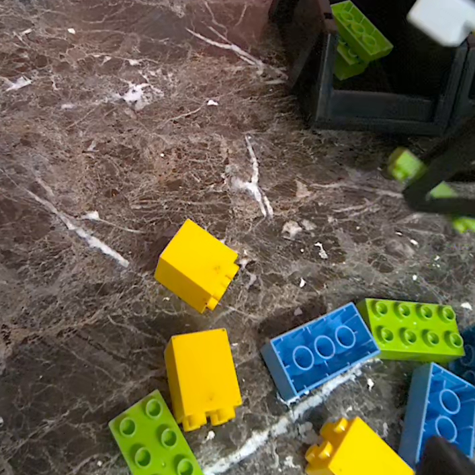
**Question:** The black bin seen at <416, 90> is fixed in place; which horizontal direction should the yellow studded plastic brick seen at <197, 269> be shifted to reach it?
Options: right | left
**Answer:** right

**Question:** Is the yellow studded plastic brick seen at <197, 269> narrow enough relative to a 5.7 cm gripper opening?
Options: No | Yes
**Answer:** Yes

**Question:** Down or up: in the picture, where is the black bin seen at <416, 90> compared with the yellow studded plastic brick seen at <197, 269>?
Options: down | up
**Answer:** up

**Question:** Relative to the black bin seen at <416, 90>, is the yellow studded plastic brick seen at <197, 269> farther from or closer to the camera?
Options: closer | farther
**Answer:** closer

